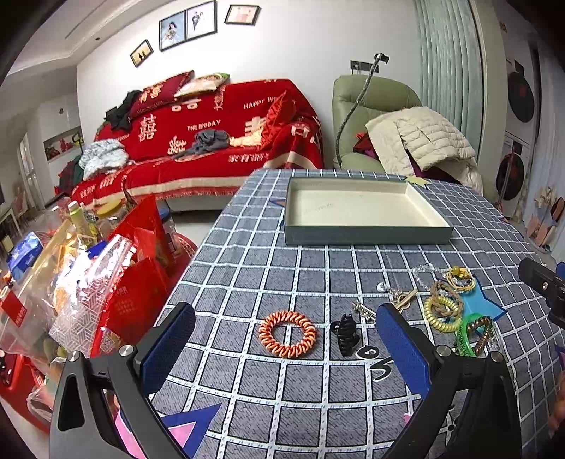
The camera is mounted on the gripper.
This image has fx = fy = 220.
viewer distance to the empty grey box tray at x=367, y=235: 0.31 meters
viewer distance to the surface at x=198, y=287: 0.26 meters
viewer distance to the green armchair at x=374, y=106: 1.18 meters
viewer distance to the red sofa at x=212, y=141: 1.34 meters
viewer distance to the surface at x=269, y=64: 1.44 meters
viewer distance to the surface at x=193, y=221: 1.47 meters
